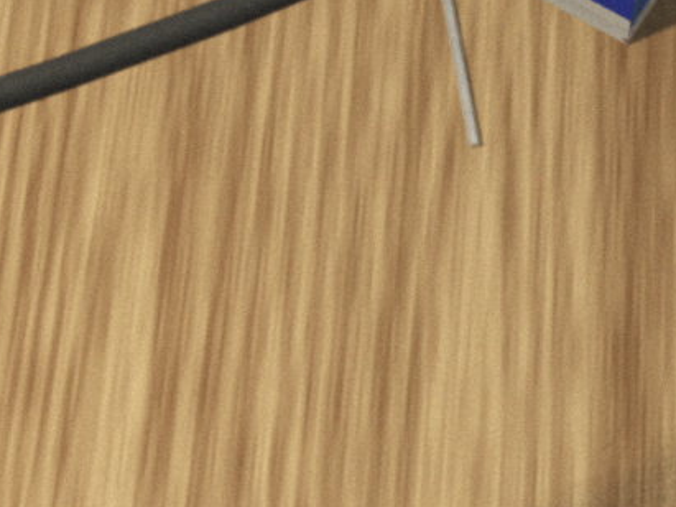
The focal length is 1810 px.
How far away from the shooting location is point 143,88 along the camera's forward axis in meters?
0.462

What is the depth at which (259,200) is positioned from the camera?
0.449 m

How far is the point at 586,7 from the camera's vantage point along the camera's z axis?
451mm

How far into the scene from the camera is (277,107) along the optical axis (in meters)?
0.458

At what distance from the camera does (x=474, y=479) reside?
42.1 cm

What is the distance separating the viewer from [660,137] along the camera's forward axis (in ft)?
1.467

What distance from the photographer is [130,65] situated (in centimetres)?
22.9

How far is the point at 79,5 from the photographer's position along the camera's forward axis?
472mm
